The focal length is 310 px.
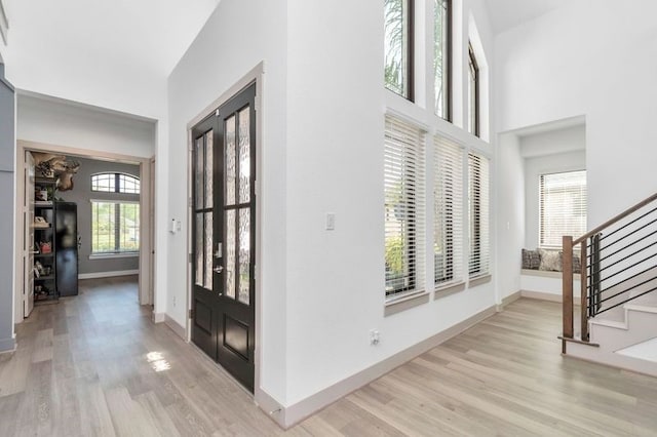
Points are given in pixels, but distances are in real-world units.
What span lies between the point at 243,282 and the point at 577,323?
4.30m

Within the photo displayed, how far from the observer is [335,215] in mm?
2311

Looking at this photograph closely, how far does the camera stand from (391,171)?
292 cm

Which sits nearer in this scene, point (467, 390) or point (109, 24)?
point (467, 390)

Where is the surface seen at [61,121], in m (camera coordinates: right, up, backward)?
(-3.81, 1.38, -4.43)

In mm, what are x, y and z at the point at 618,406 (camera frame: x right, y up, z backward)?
(2119, -1377, -2270)

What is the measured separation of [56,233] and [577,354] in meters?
8.24

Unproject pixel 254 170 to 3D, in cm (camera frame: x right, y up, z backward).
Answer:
(-57, 37, -239)

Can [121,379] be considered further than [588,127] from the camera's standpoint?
No

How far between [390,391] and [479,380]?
0.82 meters

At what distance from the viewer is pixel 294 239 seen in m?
2.05

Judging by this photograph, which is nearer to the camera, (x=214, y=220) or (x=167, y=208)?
(x=214, y=220)

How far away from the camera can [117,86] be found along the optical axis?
382 cm

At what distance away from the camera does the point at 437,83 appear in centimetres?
399

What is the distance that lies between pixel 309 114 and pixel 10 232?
11.3 ft

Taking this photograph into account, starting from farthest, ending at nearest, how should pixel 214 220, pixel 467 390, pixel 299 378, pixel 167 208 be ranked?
pixel 167 208 → pixel 214 220 → pixel 467 390 → pixel 299 378

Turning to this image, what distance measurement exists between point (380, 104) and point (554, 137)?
4.58 meters

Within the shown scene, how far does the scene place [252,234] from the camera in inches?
94.7

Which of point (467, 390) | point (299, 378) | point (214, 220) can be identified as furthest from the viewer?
point (214, 220)

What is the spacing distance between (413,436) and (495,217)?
150 inches

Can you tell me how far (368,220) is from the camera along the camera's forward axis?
2.58 metres

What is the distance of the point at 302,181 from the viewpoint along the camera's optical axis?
2100 millimetres

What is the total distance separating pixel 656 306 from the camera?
9.52ft
